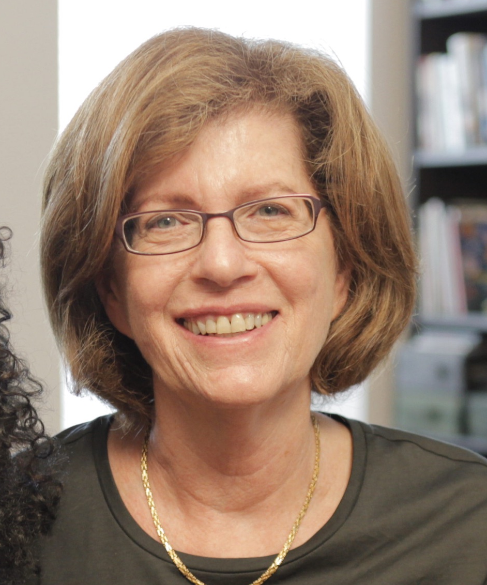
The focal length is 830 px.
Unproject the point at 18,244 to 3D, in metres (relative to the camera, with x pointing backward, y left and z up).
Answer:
(-1.60, 0.43, 0.09)

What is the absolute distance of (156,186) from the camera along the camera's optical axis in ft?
4.19

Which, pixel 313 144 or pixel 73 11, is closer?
pixel 313 144

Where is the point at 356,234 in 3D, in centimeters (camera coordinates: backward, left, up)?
(-140, -19, 10)

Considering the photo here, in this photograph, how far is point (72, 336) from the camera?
146 cm

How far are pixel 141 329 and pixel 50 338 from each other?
0.45m

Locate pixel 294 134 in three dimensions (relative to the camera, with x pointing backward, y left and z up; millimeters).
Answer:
(-1346, -83, 256)

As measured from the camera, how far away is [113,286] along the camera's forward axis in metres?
1.40

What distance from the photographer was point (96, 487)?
4.62ft

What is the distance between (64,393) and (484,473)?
1002mm

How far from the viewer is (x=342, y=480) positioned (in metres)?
1.45

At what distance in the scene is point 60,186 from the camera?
1357mm

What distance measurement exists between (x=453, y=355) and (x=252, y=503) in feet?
6.01

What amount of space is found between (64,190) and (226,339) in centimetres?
36

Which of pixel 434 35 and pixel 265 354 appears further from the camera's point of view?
pixel 434 35

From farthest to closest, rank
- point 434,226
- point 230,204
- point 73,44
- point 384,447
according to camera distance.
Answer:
point 434,226 → point 73,44 → point 384,447 → point 230,204

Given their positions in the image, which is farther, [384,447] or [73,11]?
[73,11]

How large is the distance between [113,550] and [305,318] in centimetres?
48

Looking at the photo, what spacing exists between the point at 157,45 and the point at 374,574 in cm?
92

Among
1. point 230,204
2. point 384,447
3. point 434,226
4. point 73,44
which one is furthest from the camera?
point 434,226

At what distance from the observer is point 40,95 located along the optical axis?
5.43 feet

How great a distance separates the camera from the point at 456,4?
3.07 m

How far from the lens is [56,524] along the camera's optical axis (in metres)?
1.36
